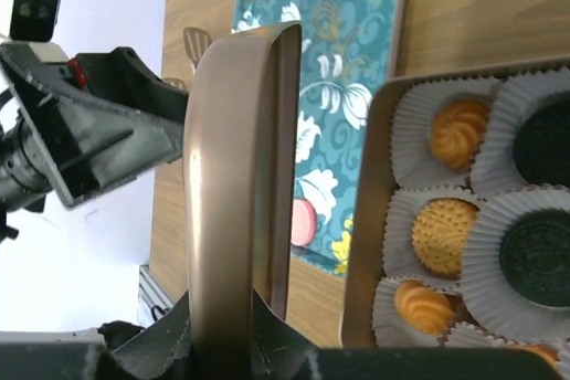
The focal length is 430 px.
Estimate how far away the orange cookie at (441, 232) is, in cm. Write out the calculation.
True size ≈ 4.4 cm
Endpoints: (430, 270), (451, 199)
Size in the image = √((451 − 430)² + (270 − 199)²) = 74 px
Distance = focal length × true size ÷ size in the image = 430 × 4.4 ÷ 74 = 25.6 cm
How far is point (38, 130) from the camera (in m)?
0.236
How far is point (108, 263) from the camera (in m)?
0.909
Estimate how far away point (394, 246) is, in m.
0.271
